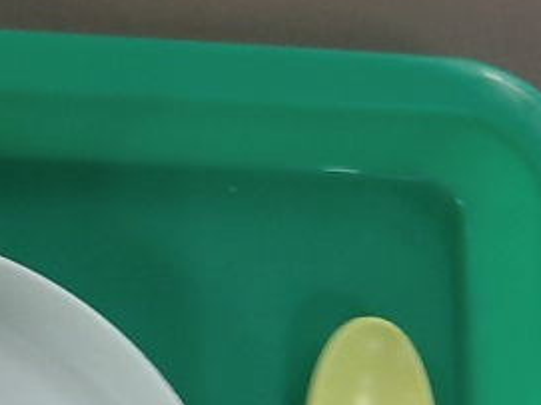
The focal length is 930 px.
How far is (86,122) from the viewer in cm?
22.7

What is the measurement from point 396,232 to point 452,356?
35mm

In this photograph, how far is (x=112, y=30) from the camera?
251 mm

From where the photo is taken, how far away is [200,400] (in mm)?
239

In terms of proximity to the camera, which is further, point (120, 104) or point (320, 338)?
point (320, 338)

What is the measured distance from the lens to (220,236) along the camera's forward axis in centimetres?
24.6

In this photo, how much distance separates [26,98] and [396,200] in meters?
0.102

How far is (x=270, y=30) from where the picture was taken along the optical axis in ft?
0.846

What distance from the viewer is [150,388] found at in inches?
8.53

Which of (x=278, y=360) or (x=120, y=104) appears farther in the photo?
(x=278, y=360)

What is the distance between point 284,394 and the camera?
0.795ft

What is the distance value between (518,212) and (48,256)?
120 mm

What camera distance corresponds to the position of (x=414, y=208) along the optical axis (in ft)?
0.836

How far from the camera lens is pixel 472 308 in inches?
9.90

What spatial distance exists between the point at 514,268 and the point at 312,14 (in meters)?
0.087

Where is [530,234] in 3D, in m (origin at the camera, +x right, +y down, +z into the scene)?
(0.063, 0.008, 0.234)

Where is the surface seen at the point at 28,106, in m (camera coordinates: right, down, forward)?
(-0.058, -0.023, 0.219)

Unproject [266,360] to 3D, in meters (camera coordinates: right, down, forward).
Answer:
(-0.001, 0.041, 0.243)

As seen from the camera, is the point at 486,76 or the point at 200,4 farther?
the point at 200,4

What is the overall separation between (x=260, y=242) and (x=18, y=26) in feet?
0.288

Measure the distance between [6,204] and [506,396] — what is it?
13.6 centimetres
